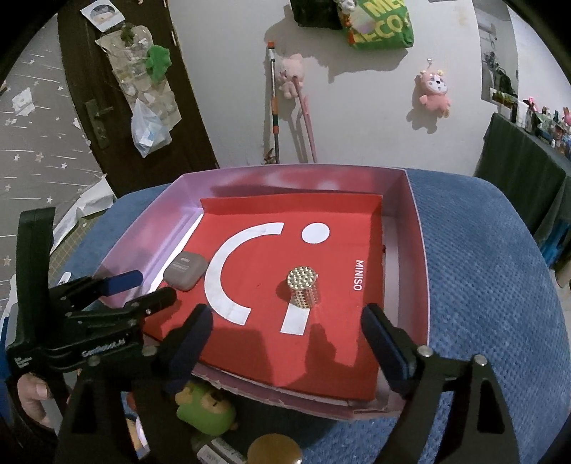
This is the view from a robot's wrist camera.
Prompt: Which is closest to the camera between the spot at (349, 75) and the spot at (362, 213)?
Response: the spot at (362, 213)

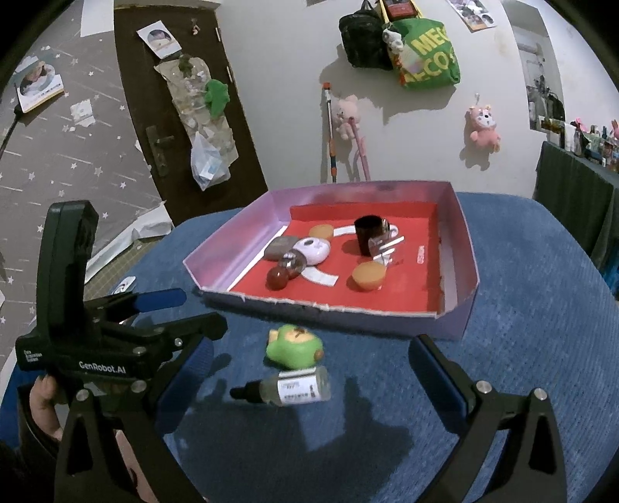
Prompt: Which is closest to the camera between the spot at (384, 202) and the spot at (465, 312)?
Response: the spot at (465, 312)

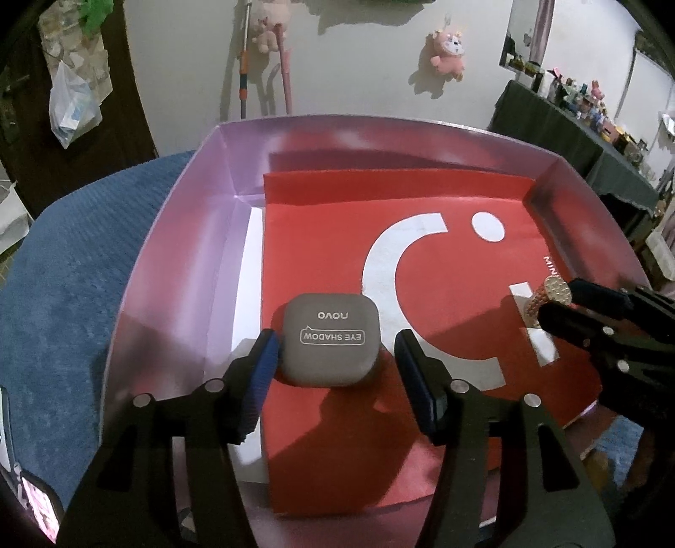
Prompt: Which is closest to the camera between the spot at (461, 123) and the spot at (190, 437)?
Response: the spot at (190, 437)

